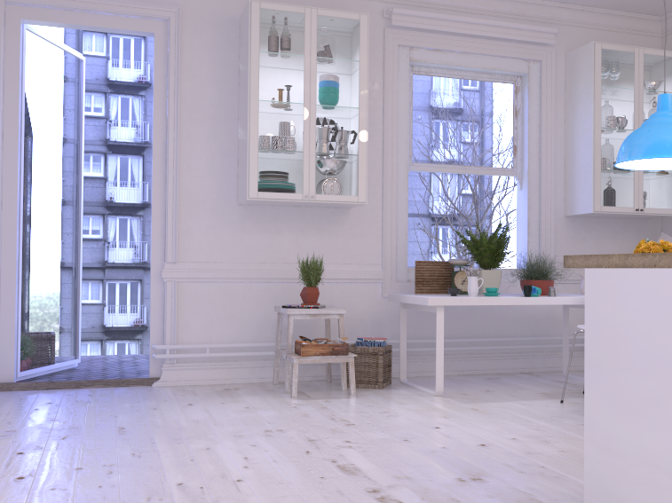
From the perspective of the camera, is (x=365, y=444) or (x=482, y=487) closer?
(x=482, y=487)

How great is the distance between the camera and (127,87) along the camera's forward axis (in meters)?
8.59

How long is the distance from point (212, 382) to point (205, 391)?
12.2 inches

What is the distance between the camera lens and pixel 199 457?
3.31 m

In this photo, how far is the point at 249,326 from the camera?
218 inches

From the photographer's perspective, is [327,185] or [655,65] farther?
[655,65]

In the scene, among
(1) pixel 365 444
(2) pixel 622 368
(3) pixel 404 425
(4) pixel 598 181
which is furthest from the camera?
(4) pixel 598 181

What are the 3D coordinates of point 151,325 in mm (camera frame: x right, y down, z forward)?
(-1244, 498, 5402)

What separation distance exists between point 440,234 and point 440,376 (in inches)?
190

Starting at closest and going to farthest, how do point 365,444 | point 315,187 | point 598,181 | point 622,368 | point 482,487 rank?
point 622,368 → point 482,487 → point 365,444 → point 315,187 → point 598,181

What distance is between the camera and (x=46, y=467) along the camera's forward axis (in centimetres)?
316

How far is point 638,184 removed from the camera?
5977 mm

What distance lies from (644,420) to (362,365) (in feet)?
10.0

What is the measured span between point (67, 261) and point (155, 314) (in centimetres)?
106

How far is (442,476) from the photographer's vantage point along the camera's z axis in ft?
9.75

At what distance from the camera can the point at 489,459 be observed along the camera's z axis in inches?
127

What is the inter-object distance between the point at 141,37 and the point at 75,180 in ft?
10.1

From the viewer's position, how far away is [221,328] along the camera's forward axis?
5480 mm

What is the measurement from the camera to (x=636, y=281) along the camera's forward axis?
7.63ft

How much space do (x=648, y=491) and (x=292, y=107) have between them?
11.9 feet

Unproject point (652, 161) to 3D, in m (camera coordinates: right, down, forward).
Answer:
(1.93, -0.55, 4.71)

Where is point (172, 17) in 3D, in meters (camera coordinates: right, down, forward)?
(-1.10, -1.59, 5.41)

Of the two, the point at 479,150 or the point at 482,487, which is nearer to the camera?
the point at 482,487
